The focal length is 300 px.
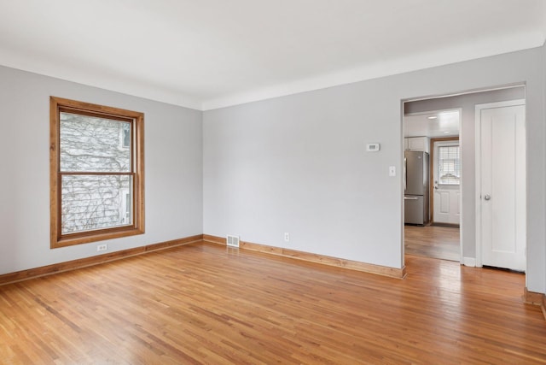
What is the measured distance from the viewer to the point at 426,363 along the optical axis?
6.51 ft

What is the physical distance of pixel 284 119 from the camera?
4715 millimetres

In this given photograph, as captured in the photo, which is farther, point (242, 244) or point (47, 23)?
point (242, 244)

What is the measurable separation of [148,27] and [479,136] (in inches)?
171

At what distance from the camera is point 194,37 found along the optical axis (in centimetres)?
306

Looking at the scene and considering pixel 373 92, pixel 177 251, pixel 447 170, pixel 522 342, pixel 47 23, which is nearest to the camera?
pixel 522 342

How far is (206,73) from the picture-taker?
420 centimetres

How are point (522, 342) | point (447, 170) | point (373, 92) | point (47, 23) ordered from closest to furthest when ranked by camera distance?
point (522, 342) → point (47, 23) → point (373, 92) → point (447, 170)

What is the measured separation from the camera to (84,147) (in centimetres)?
430

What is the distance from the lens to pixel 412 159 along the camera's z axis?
26.2 ft

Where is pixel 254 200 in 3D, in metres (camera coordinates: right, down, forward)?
(-0.32, 0.31, 5.11)

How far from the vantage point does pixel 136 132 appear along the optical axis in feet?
15.9

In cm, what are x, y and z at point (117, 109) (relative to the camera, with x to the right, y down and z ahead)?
(-237, -111, 452)

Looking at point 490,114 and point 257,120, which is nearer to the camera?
point 490,114

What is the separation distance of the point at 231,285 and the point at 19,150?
9.96 feet

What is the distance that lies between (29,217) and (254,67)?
3.40 meters

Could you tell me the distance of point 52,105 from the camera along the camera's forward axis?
3.84 metres

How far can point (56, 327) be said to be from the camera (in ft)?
8.07

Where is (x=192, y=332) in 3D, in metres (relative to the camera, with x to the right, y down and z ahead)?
(-0.65, 1.20, 2.38)

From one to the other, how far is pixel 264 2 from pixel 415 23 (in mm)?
1456

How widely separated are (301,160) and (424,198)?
4.95 meters

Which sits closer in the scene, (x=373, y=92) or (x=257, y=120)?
(x=373, y=92)

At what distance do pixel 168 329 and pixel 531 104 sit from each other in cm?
399
